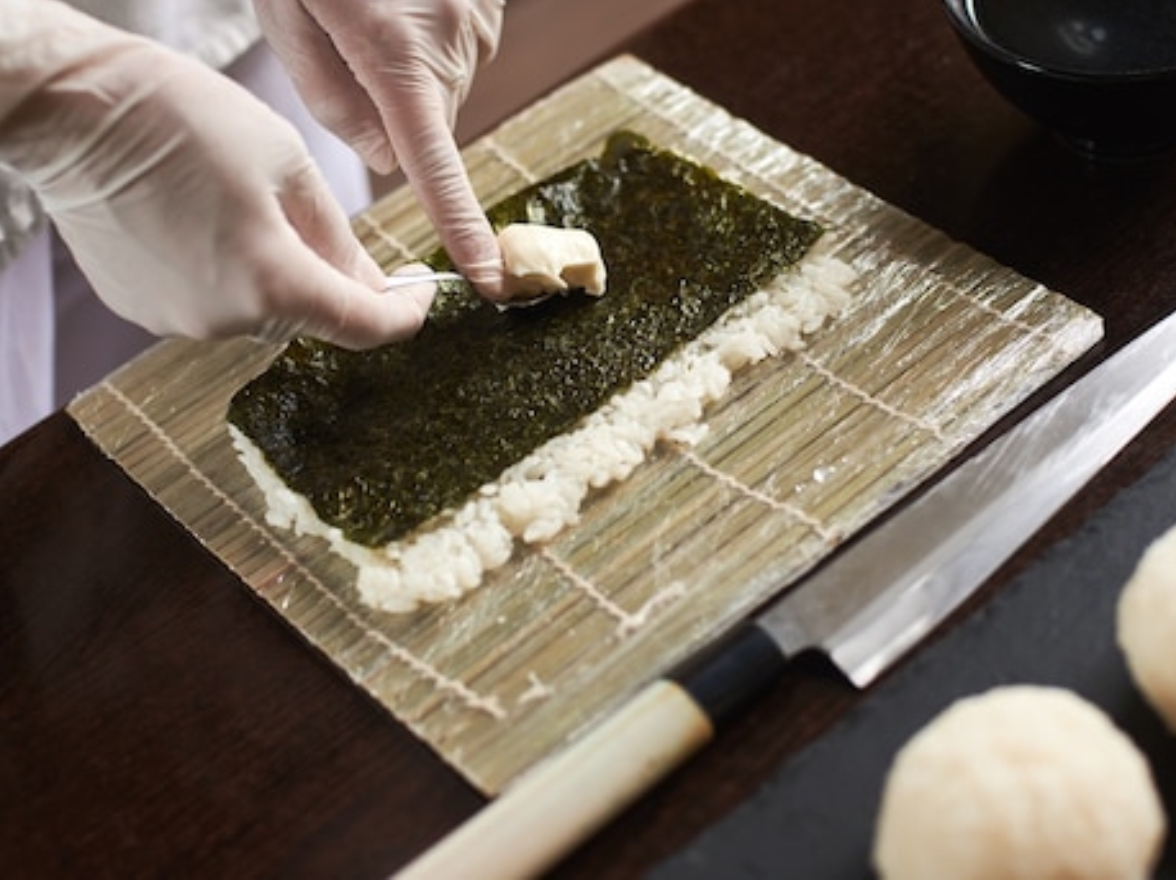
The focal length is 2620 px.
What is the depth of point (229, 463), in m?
0.817
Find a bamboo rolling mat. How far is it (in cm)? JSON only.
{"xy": [671, 504], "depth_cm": 77.6}
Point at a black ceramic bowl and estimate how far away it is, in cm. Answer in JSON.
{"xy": [1125, 3], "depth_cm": 85.3}
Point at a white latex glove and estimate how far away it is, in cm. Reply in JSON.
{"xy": [168, 183], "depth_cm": 75.8}
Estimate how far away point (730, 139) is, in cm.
88.9
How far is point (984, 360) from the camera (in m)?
0.796
